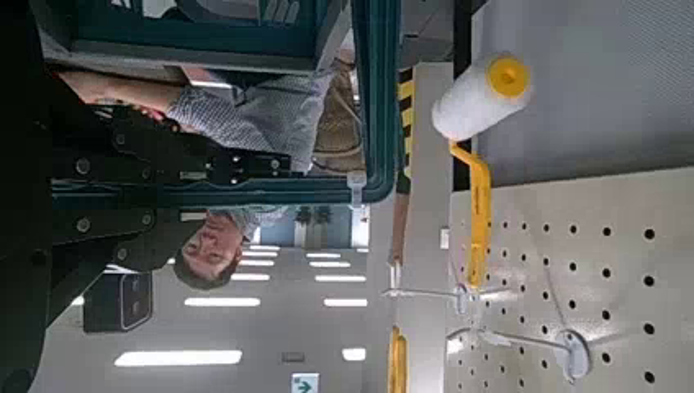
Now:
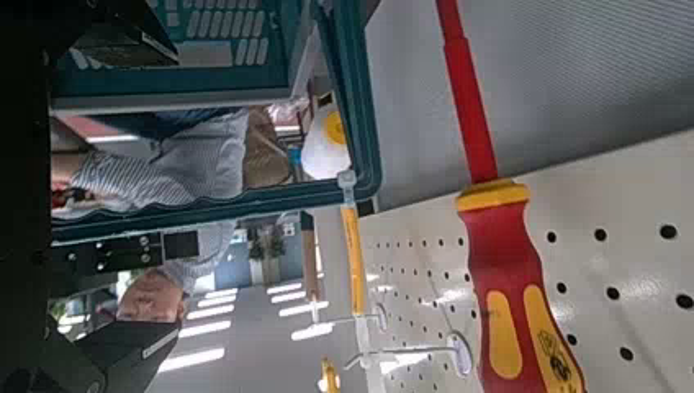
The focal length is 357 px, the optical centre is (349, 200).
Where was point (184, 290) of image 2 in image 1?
[244, 235]
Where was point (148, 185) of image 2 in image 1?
[232, 128]
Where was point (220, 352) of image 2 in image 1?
[254, 301]
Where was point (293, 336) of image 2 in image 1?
[327, 302]
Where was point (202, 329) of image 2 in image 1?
[240, 277]
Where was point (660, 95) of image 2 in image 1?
out of view
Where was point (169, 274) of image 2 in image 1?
[234, 217]
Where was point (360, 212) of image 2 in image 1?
[456, 186]
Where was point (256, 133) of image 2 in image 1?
[337, 95]
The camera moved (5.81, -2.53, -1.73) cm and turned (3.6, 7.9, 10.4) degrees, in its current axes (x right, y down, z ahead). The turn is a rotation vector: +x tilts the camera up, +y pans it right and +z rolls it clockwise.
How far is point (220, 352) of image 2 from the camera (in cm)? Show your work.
Same point in image 1: (254, 301)
Lens distortion: small
Without the rotation = (254, 301) rotated by (-3.6, -7.9, -10.4) degrees = (220, 352)
Shift in x = 220 - 220 = 0 px, too small to triangulate
Depth by eye: about 342.8 cm
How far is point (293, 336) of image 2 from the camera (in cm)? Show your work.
Same point in image 1: (327, 302)
Lens distortion: small
Without the rotation = (327, 302) rotated by (-3.6, -7.9, -10.4) degrees = (298, 335)
Shift in x = 298 - 293 = 5 px, too small to triangulate
Depth by eye: about 364.4 cm
